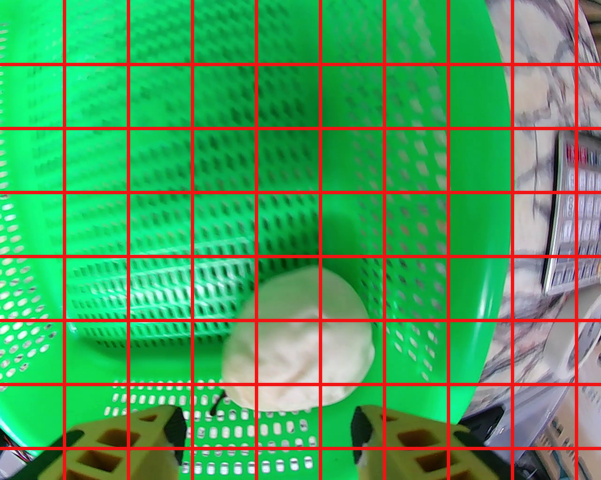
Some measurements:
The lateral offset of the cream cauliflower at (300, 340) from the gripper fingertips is 1.0cm right.
